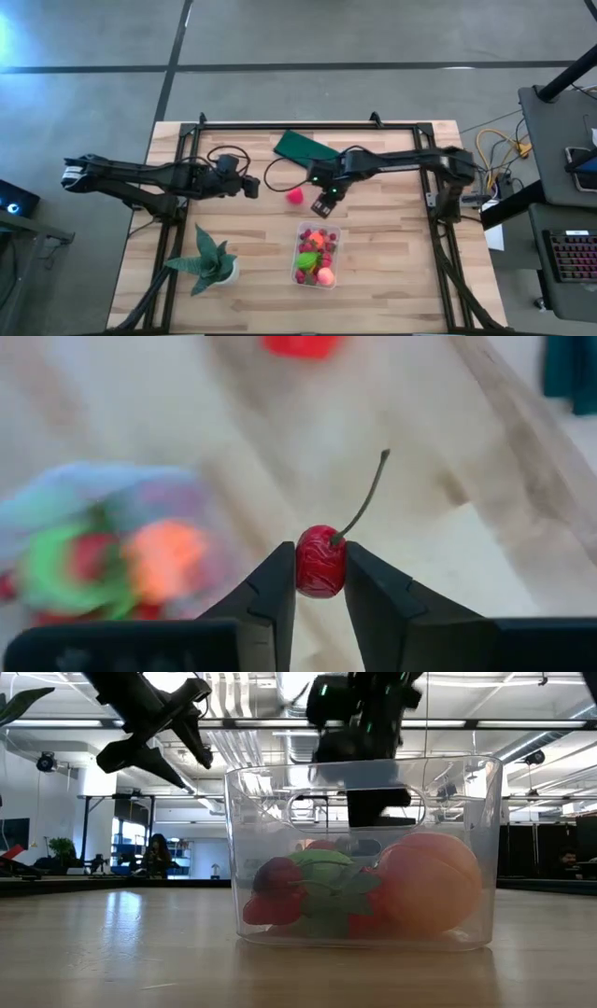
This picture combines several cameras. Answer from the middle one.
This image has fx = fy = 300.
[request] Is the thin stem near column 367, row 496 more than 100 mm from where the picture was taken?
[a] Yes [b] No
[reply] a
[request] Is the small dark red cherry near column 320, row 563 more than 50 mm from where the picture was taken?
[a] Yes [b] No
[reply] a
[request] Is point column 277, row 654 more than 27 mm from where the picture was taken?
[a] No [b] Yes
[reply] b
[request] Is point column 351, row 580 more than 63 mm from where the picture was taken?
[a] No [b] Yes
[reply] b
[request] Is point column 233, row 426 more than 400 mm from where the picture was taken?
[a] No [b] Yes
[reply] a
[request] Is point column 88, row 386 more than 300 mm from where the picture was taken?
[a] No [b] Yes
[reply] a
